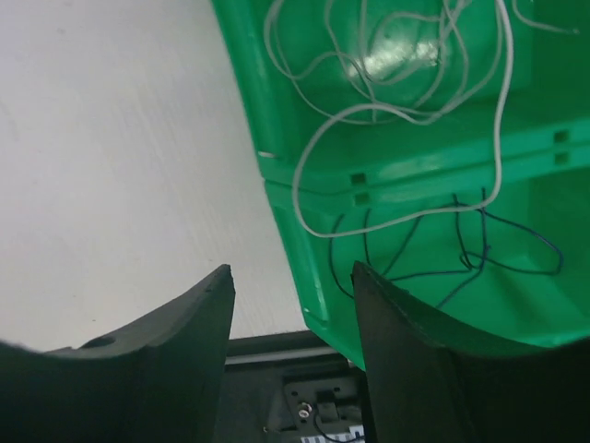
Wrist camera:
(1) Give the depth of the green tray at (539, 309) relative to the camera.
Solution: 21.8 cm.
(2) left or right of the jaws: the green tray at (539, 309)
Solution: Right.
